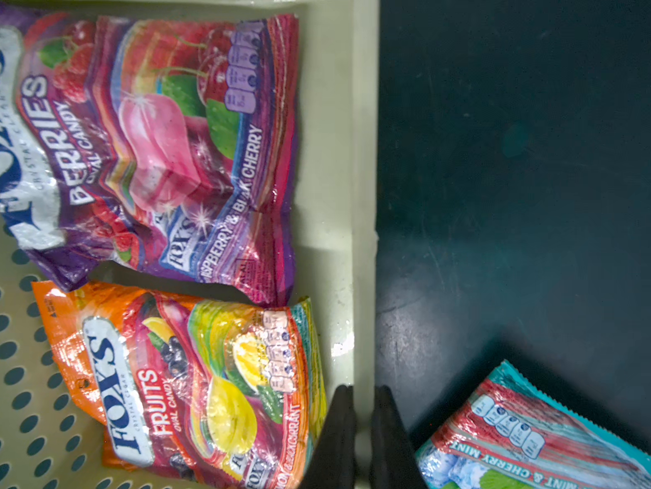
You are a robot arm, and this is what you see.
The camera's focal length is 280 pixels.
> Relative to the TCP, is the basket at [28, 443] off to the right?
No.
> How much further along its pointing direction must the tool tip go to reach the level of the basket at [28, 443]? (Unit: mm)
33 mm.
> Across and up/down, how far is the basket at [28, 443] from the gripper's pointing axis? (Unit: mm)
Left: 192 mm, down: 81 mm.
